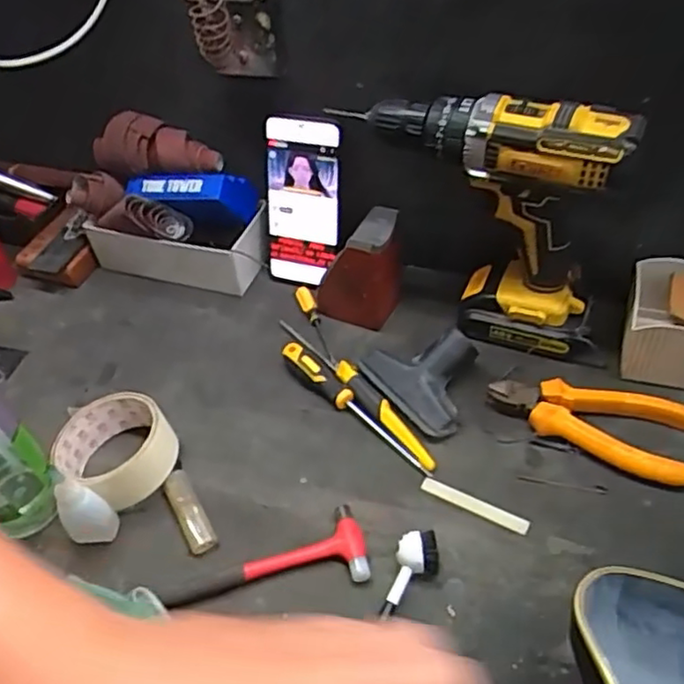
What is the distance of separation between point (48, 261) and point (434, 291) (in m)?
0.39

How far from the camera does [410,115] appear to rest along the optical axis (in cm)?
49.1

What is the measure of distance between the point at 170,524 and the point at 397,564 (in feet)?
0.56

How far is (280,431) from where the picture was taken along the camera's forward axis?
1.776ft

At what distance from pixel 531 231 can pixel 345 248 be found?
14.9cm

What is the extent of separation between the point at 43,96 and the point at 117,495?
0.53m

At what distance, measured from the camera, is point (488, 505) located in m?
0.48

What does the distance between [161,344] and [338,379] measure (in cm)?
18.5

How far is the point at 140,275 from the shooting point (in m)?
0.70

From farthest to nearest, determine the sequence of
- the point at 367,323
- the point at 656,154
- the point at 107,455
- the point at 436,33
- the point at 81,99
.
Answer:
the point at 81,99
the point at 367,323
the point at 107,455
the point at 436,33
the point at 656,154

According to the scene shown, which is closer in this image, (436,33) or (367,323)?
(436,33)

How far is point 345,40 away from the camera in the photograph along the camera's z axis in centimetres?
52.4

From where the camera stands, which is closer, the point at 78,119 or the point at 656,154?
the point at 656,154

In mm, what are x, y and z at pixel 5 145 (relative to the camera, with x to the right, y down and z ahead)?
(-425, -248, 839)

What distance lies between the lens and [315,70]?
1.746 feet

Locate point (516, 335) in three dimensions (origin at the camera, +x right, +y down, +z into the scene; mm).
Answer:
(150, -6, 572)

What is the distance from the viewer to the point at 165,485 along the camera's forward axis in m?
0.51

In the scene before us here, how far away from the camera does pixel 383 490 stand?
1.631 ft

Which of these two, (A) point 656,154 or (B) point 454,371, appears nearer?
(A) point 656,154

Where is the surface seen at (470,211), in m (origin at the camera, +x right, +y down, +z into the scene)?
(0.107, -0.109, 0.555)

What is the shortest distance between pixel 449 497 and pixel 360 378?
124mm

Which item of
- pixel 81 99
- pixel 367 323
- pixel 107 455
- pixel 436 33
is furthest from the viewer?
pixel 81 99

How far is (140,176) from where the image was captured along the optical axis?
64.2 centimetres
